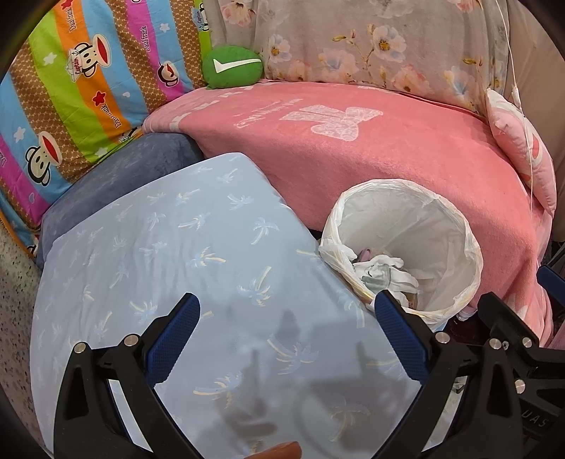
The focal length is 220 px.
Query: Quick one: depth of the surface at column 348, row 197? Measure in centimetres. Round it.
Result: approx. 33 centimetres
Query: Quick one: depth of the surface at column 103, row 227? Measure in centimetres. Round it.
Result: approx. 36 centimetres
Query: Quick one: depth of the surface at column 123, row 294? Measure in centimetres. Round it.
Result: approx. 25 centimetres
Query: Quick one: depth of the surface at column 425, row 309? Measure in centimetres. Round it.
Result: approx. 32 centimetres
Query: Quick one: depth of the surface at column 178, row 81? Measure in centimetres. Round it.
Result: approx. 83 centimetres
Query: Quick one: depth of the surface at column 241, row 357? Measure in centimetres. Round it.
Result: approx. 19 centimetres
